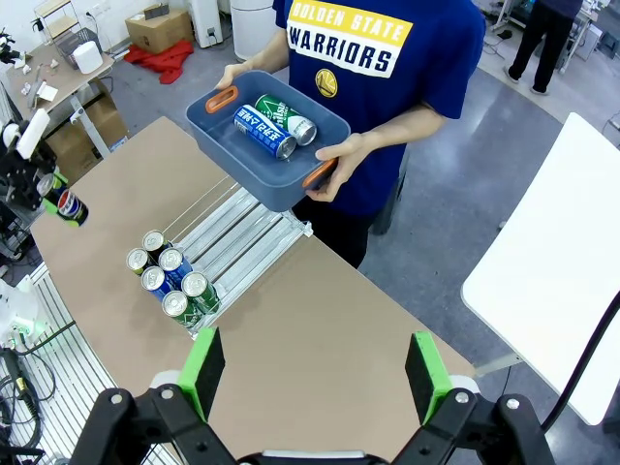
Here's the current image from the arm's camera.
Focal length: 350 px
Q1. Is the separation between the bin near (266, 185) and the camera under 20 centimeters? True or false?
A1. False

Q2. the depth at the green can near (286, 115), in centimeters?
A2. 64.0 centimeters

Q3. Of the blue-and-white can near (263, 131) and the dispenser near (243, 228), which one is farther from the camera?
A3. The dispenser

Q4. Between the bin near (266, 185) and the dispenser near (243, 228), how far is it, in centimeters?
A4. 34.6 centimeters

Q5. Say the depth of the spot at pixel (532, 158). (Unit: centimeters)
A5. 214.8 centimeters

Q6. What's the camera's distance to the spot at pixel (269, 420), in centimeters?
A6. 65.6 centimeters

